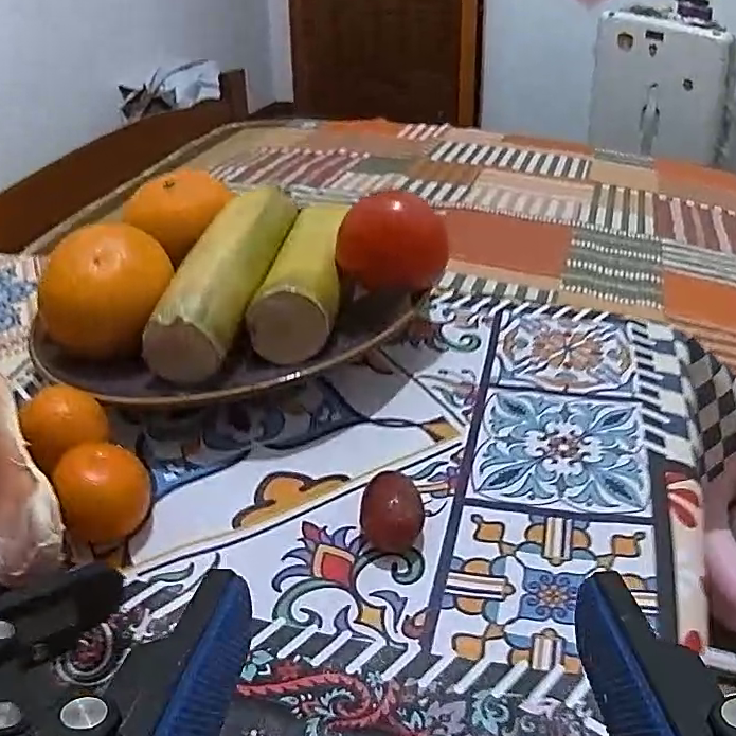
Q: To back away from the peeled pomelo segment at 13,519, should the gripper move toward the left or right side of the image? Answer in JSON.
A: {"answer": "right"}
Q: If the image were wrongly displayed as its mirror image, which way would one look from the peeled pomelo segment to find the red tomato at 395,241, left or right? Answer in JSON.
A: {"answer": "left"}
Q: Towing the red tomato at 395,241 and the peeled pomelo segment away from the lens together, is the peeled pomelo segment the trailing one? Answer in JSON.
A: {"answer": "yes"}
